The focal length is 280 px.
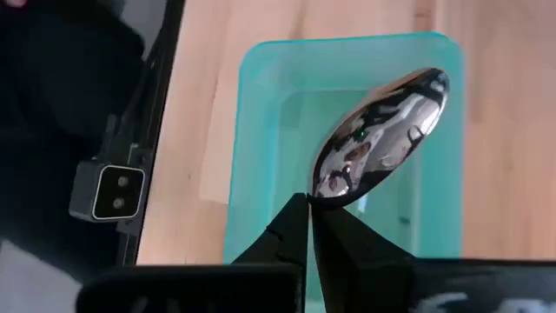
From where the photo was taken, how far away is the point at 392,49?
221 millimetres

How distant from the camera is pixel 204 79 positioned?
0.263 metres

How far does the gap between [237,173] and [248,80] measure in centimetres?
8.3

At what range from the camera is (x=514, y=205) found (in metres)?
0.191

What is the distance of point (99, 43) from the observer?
0.969 feet

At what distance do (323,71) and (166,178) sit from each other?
17.1 centimetres

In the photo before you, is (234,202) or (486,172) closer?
(486,172)

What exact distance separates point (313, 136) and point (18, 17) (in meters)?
0.382

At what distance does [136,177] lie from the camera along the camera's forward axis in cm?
24.7

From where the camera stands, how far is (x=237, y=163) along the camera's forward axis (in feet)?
0.805

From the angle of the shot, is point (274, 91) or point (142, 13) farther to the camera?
point (142, 13)

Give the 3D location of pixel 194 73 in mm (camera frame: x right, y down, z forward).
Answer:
(-85, -80, 267)

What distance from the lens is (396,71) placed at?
0.219 meters

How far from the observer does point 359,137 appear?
89mm

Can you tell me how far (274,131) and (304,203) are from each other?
0.153 meters

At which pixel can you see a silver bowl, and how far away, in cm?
(382,156), 8.8 cm

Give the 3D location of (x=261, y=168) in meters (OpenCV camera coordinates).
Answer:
(-0.018, 0.009, 0.239)

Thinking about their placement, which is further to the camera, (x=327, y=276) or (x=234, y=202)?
(x=234, y=202)
